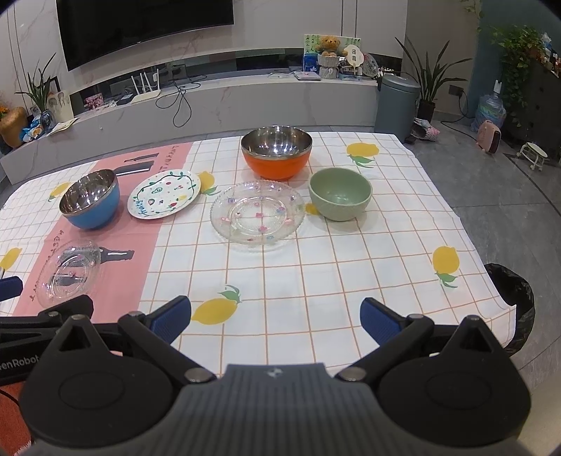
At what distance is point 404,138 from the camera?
1.437 metres

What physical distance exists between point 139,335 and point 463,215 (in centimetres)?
131.0

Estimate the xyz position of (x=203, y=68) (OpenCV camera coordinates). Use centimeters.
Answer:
(-49.2, -113.5, 147.3)

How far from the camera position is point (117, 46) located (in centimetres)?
111.7

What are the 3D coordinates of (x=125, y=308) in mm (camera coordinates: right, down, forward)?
(-203, 97, 303)

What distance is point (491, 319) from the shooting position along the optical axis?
267 mm

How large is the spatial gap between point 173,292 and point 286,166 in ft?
0.875

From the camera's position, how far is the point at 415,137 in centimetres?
145.7

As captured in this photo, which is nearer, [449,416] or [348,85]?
[449,416]

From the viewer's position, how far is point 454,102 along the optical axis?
1.678m

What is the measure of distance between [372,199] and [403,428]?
0.440 m

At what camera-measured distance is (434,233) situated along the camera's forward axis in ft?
1.250

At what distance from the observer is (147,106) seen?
1.327 m

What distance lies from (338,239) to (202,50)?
5.412ft

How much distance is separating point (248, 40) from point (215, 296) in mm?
1677

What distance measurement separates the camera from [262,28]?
128.2 centimetres

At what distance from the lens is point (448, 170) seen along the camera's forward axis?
125.9 cm

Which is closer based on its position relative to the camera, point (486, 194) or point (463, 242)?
point (463, 242)

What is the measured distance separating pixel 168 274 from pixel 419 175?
20.45 inches

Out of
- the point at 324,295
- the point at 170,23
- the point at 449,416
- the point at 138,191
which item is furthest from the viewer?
the point at 170,23

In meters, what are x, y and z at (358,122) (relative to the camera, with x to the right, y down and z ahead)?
(0.543, -0.752, 1.567)

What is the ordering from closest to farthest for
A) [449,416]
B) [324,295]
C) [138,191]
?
[449,416], [324,295], [138,191]

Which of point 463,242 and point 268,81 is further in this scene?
point 268,81
